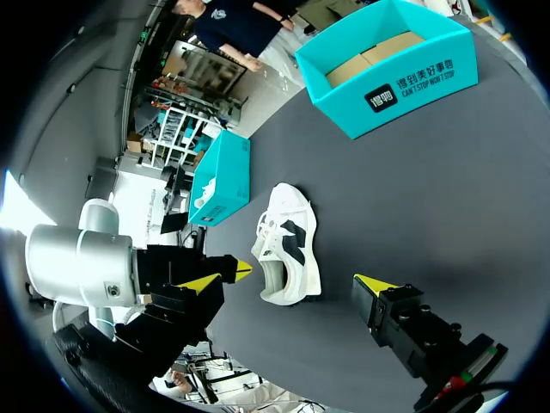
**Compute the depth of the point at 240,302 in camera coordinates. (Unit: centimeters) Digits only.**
59.3

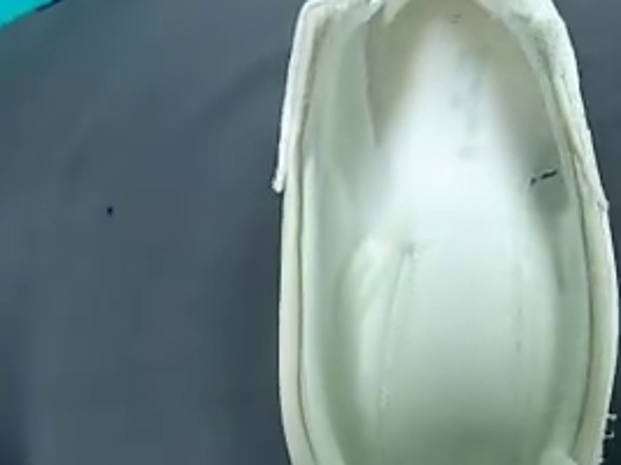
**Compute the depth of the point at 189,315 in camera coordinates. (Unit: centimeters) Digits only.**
20.9

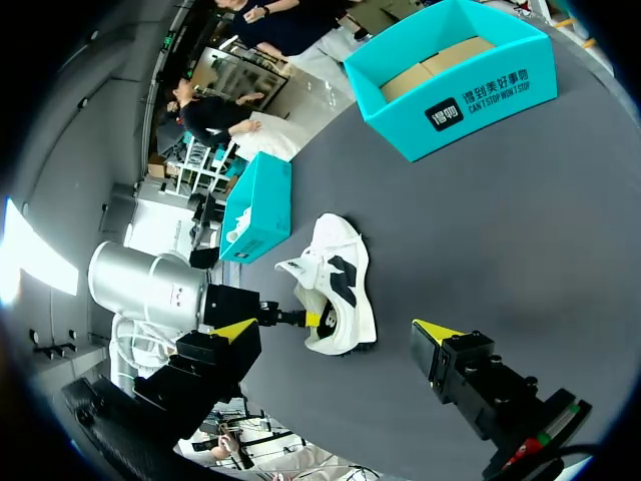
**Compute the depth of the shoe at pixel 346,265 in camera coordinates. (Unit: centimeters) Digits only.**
38.7

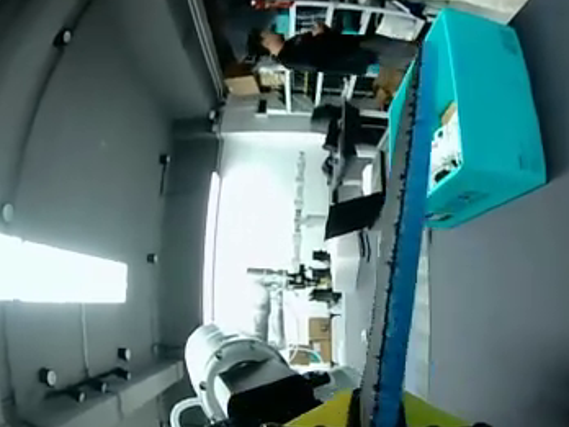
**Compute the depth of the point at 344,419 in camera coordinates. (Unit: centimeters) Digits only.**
8.1

